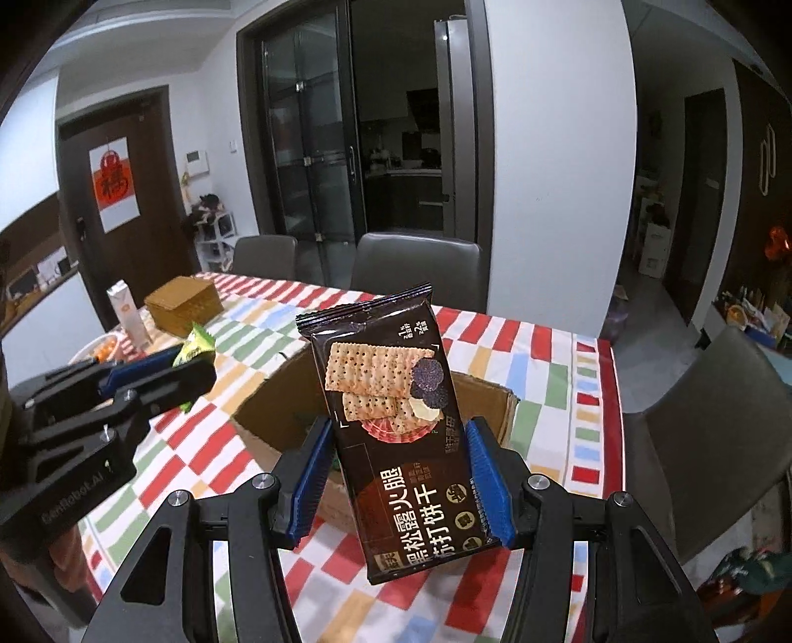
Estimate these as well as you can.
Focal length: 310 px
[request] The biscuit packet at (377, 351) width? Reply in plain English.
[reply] About 4.8 centimetres across.
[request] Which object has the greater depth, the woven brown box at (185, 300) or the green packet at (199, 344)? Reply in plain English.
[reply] It would be the woven brown box.
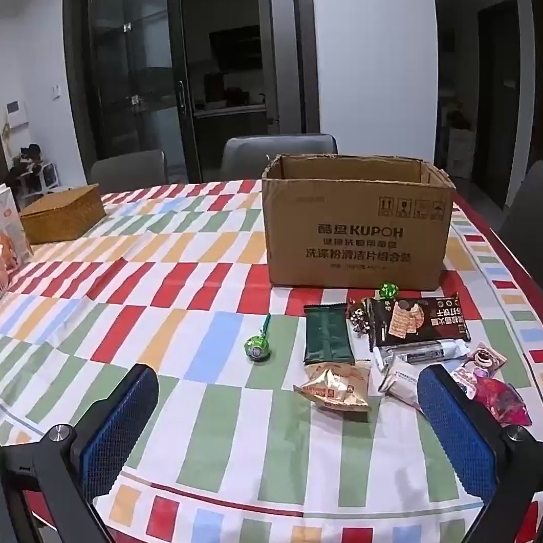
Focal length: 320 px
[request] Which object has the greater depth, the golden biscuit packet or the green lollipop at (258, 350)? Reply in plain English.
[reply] It would be the green lollipop.
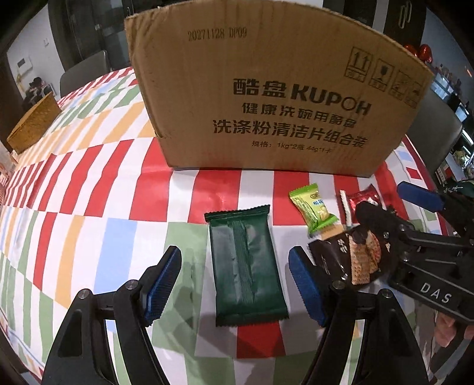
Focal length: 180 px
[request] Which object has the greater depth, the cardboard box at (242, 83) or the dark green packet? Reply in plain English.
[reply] It would be the dark green packet.
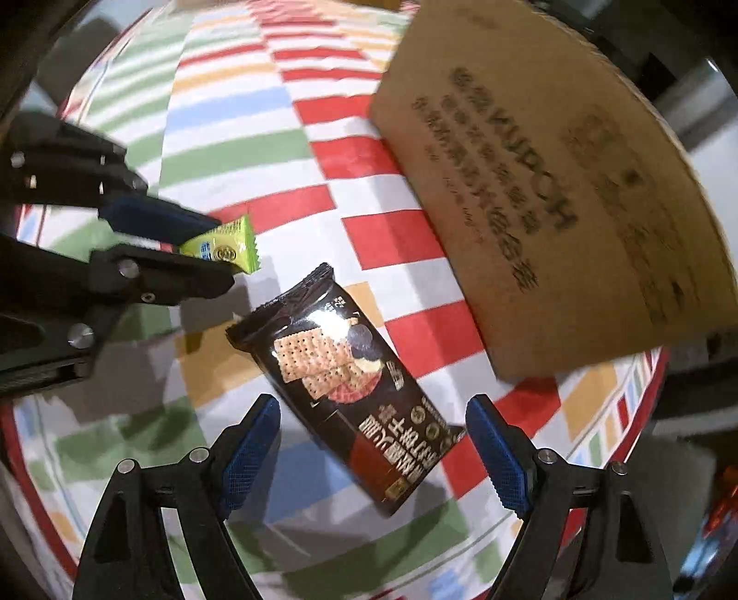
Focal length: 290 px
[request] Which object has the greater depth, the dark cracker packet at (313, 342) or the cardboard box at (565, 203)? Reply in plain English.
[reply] It would be the dark cracker packet.
